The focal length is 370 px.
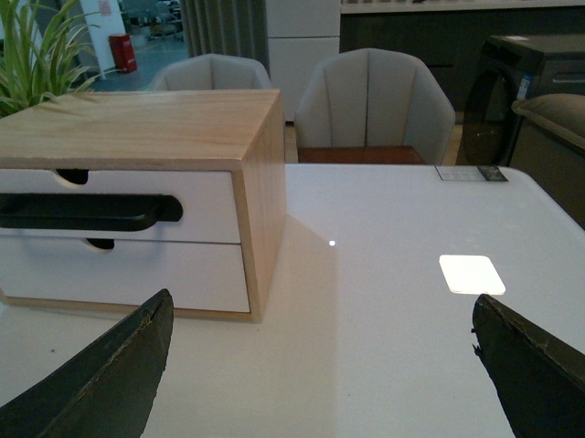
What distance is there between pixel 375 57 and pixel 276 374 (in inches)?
44.09

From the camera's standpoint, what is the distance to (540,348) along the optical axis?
0.076m

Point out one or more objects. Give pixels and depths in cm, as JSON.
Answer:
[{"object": "small label", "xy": [471, 173], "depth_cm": 82.7}]

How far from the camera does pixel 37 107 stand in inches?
20.55

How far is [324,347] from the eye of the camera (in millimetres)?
427

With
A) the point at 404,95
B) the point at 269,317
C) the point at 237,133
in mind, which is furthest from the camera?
the point at 404,95

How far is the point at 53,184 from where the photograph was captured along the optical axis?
0.363 m

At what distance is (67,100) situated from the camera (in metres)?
0.546

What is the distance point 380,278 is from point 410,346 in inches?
4.82

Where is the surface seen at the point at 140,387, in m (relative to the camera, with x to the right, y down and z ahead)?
(-0.035, 0.037, 0.082)

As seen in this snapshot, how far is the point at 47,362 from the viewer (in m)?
0.410

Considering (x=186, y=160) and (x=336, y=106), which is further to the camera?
(x=336, y=106)

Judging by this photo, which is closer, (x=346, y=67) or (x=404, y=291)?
(x=404, y=291)

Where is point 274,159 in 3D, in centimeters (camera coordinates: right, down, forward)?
(-2.5, -8.8, 50.0)

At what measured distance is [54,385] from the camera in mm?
65

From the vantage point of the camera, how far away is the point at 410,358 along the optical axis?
414 millimetres

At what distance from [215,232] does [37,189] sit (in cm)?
18.7

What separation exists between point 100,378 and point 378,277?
0.496 m
